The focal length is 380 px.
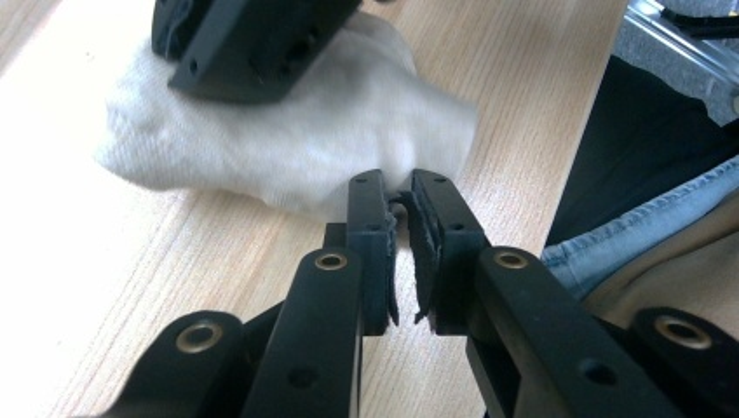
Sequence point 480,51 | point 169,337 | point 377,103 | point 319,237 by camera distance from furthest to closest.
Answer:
point 480,51 > point 319,237 > point 377,103 > point 169,337

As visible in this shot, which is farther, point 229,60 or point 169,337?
point 229,60

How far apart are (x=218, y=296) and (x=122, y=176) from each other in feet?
0.146

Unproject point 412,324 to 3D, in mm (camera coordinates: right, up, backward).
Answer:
(13, -37, -120)

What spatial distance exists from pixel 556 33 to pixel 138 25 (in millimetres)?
149

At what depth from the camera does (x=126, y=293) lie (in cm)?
10.7

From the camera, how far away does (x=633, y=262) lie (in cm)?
21.1

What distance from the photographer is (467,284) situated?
6.8cm

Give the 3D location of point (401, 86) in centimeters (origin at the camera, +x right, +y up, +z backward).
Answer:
(0.8, 3.1, -9.6)

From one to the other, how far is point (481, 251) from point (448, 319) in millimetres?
16

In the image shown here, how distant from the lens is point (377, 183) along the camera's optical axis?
0.084 metres

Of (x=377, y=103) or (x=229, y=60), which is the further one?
(x=377, y=103)

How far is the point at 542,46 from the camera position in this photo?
0.474ft

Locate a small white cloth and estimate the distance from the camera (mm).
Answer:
(288, 131), 84 mm

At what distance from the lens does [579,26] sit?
14.9cm

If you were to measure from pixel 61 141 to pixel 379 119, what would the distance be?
0.306ft

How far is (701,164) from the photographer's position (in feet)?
0.754

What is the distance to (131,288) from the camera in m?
0.107
